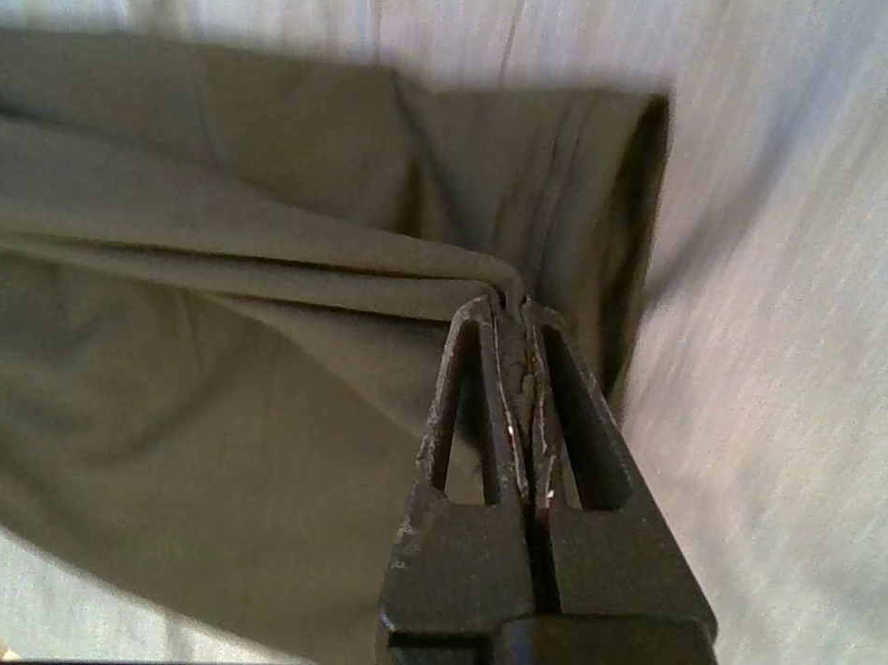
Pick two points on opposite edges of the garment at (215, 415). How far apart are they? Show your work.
Real size: about 19.4 cm
Opposite edges: (192, 615), (258, 55)
Size in pixels = sqrt((258 - 192)^2 + (615 - 55)^2) = 564 px
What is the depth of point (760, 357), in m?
0.170
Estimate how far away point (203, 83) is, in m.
0.196
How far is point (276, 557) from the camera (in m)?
0.205
